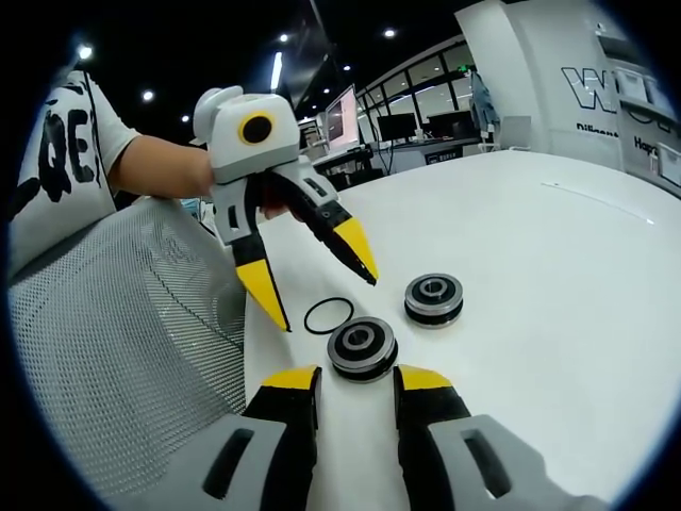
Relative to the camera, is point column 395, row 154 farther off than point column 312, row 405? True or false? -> True.
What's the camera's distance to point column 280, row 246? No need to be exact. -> Maybe 380mm.
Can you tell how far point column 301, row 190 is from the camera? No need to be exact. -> About 174mm from the camera.
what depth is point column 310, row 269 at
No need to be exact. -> Looks like 272mm.
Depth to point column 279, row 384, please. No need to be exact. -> 89mm or so.
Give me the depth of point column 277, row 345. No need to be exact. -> It's roughly 171mm from the lens.
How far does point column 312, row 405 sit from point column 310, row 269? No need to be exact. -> It comes to 199mm.
